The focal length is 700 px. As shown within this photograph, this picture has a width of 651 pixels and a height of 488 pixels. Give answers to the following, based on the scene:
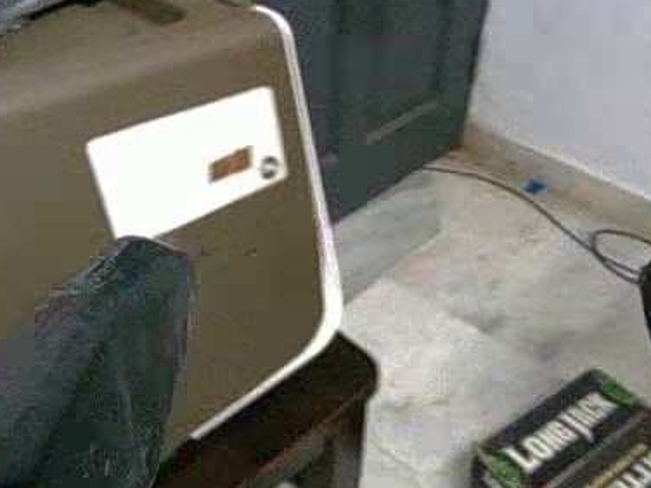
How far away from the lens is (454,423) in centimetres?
101.3

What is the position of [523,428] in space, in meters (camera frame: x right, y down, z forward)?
(0.242, 0.225, 0.849)

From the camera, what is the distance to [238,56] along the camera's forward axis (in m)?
0.341

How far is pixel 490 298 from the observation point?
1.206 meters

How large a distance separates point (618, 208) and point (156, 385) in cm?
141.6

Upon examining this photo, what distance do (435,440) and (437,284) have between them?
31.5 centimetres

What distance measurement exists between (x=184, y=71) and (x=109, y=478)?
10.71 inches

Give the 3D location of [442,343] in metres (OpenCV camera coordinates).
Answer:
(0.189, 0.160, 1.127)

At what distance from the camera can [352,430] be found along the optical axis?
0.564 metres

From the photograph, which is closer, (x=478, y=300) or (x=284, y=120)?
(x=284, y=120)

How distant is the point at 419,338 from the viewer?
1132 millimetres

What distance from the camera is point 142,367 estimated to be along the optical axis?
8.4 cm

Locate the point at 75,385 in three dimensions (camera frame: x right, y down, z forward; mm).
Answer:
(-23, 13, 67)

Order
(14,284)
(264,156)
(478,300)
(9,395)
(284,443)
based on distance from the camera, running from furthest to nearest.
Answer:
1. (478,300)
2. (284,443)
3. (264,156)
4. (14,284)
5. (9,395)

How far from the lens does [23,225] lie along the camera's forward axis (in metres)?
0.290

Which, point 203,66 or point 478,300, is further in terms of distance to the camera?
point 478,300

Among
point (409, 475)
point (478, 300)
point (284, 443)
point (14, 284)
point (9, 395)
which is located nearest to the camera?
point (9, 395)

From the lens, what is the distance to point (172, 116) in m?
0.322

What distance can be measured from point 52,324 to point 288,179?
0.303 metres

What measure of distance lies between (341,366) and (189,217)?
248 millimetres

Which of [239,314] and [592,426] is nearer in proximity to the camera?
[239,314]

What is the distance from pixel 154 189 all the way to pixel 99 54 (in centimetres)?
6.6

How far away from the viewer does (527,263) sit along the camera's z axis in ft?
4.194
